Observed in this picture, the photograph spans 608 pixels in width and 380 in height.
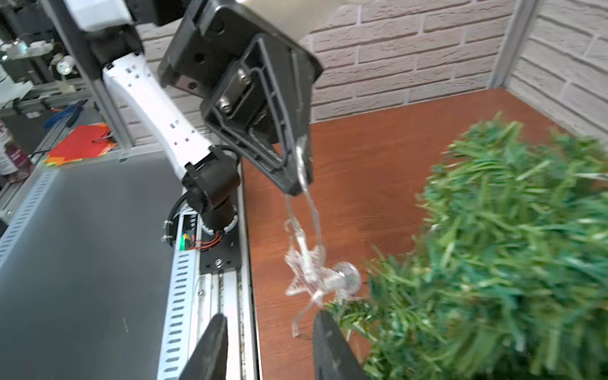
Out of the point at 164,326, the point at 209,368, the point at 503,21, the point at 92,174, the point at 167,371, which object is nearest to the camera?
the point at 209,368

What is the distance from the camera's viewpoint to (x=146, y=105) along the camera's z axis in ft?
1.354

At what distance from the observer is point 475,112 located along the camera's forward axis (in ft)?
2.360

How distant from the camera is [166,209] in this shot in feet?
1.866

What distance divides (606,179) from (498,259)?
6.4 centimetres

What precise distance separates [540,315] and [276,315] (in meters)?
0.357

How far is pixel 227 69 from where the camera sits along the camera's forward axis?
0.545ft

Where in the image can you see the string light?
[309, 268]

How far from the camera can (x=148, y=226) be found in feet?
1.783

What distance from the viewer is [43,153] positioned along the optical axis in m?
0.723

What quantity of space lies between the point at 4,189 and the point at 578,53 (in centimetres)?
134.9

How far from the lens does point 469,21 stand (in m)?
0.728

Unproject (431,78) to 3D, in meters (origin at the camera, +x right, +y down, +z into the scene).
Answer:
(0.339, -0.284, 0.808)

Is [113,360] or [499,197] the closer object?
[499,197]

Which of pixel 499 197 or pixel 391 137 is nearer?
pixel 499 197

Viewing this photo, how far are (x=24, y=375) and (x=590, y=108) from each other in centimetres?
110.3

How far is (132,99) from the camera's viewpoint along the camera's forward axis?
1.335 feet

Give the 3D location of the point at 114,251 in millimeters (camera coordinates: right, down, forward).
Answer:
(-352, 104, 513)
